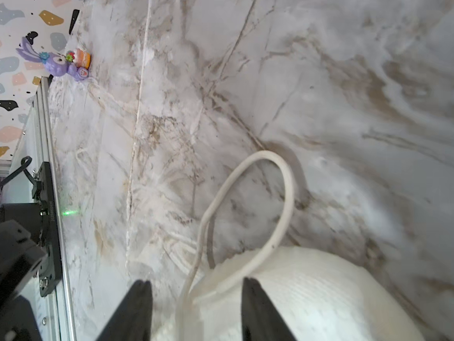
Q: For the quickest grab of the shoe at pixel (334, 315), should the gripper parked at the left or right edge of the picture be used?
A: Right
Q: A robot must accept the correct claim about distance to the camera. Which does it accept: the shoe at pixel (334, 315) is nearer or the purple bunny toy at pixel (62, 61) is nearer?
A: The shoe is nearer
Q: Trimming the picture strip by strip from its bottom, does the purple bunny toy at pixel (62, 61) survive longer than the shoe at pixel (334, 315)?
A: Yes
Q: If you pull the shoe at pixel (334, 315) toward the centre of the photo, on which side of it are you, right or left?
A: Left
